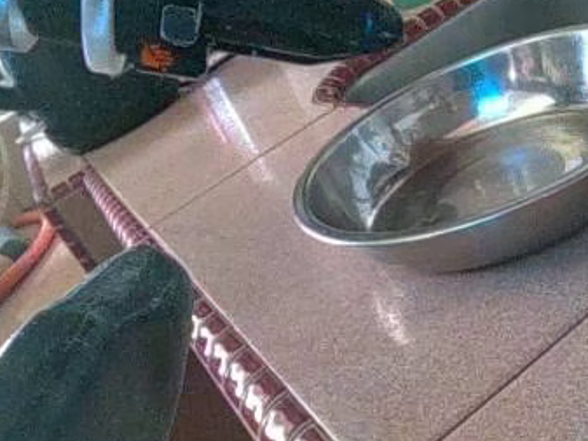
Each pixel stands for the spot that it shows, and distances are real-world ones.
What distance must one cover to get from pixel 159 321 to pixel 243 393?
15.1 centimetres

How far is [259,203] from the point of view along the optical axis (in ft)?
1.213

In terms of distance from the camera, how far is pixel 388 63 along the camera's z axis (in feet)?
1.756

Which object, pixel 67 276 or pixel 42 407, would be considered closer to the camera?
pixel 42 407

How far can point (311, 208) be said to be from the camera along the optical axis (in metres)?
0.258

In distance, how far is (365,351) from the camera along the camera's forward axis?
0.214 metres

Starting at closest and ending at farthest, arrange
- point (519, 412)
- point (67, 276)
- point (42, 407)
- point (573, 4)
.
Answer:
point (42, 407) → point (519, 412) → point (573, 4) → point (67, 276)

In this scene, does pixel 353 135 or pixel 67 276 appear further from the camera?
pixel 67 276

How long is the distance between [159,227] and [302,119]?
11.8 cm

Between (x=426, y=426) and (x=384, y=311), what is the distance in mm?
59

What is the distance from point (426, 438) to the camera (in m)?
0.169

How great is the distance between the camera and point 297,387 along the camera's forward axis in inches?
8.49

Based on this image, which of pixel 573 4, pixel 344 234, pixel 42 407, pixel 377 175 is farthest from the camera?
pixel 573 4

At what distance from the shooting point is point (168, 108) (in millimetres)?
721

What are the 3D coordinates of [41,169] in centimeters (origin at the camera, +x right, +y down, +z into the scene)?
(-26.0, -5.2, 76.2)

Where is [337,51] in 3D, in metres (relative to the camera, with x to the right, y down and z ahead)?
(0.019, -0.074, 0.312)

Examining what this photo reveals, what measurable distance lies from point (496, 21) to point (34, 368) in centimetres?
55.5

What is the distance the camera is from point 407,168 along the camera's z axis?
11.96 inches

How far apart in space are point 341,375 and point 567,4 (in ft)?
1.570

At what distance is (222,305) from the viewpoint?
0.949ft

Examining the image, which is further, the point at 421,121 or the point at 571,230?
the point at 421,121

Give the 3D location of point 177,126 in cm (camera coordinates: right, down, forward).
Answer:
(-10.1, -8.2, 63.0)

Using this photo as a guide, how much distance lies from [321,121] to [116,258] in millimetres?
355
